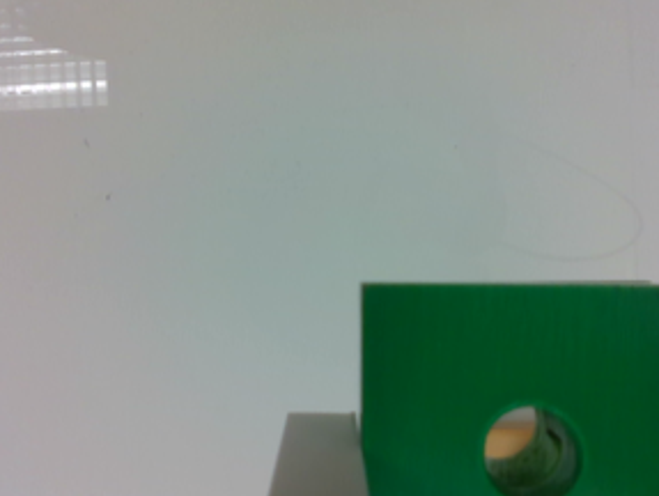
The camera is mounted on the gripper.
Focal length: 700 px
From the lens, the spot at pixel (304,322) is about 14.9 in away.
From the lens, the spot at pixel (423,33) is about 14.7 in away.
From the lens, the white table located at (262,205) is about 14.9 in away.
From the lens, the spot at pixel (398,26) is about 14.7 in away.
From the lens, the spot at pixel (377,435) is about 4.3 in away.
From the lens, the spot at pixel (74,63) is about 15.0 in away.
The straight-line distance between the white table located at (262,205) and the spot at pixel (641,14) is 8.8 in.
